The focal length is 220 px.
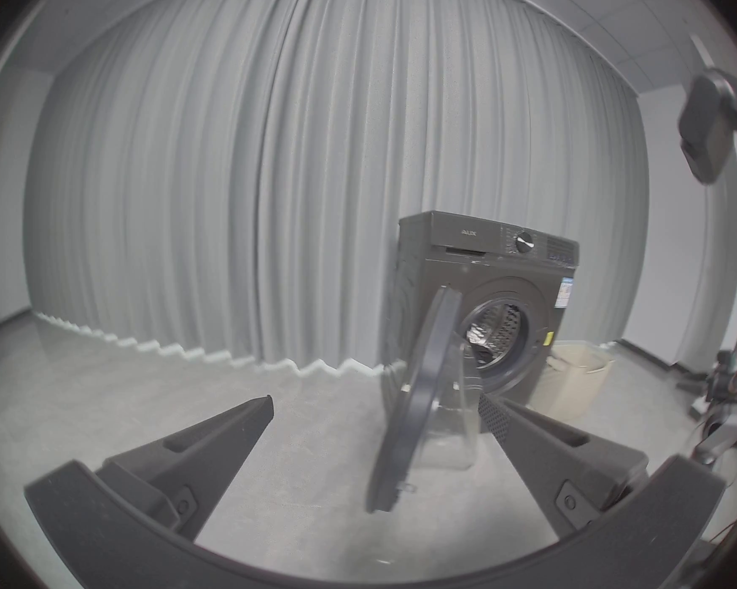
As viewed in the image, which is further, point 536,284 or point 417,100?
point 417,100

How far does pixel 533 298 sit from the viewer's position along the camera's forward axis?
0.62m

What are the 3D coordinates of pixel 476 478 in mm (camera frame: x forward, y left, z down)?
(600, -387, 670)

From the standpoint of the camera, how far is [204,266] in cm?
97.9

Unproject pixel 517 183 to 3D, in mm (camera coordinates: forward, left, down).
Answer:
(1015, -858, -632)

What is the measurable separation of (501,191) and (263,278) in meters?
1.34

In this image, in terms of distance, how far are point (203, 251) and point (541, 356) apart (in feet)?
5.25

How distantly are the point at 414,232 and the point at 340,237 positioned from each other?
1.487 feet

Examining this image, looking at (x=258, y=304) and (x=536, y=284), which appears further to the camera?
(x=258, y=304)

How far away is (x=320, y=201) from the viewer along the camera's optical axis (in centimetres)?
98.8

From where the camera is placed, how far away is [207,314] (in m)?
1.05

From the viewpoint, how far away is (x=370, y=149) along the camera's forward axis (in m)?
0.92

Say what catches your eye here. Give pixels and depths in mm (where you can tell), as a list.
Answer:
- basket (578, 375)
- door (413, 404)
- pleated curtain (262, 176): 868 mm

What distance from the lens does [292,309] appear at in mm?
1092

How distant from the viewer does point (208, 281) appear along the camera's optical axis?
100.7cm

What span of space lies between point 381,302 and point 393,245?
11.48 inches

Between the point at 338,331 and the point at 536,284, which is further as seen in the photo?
the point at 338,331

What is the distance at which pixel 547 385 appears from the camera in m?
0.84
